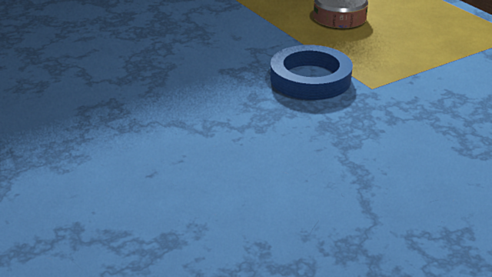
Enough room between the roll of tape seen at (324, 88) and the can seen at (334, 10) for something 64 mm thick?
yes
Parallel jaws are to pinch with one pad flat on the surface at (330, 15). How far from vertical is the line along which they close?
90°
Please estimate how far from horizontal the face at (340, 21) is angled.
90°
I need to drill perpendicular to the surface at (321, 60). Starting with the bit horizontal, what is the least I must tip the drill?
0°
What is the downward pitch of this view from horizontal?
35°
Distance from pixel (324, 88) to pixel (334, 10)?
213 mm
